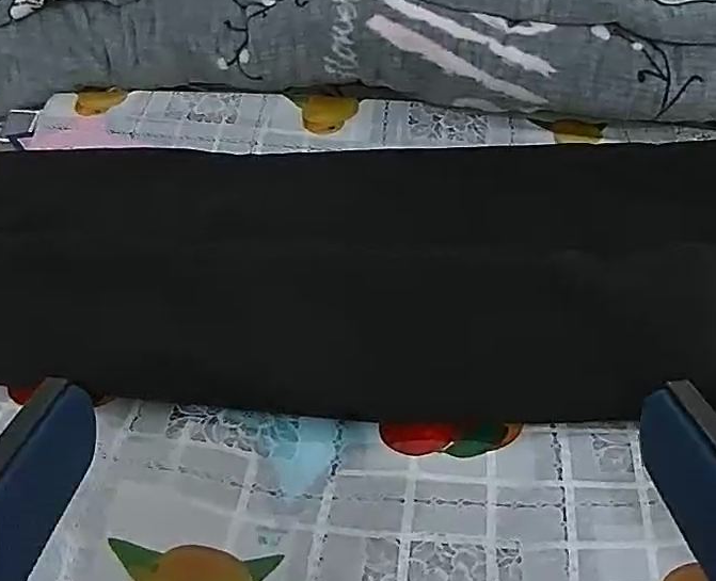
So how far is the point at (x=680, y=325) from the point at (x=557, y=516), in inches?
Around 6 in.
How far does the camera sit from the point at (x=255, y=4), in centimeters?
The camera is 61 cm from the point at (x=255, y=4).
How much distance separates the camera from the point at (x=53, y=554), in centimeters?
It's roughly 30 cm from the lens.
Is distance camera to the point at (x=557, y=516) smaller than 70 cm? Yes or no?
Yes
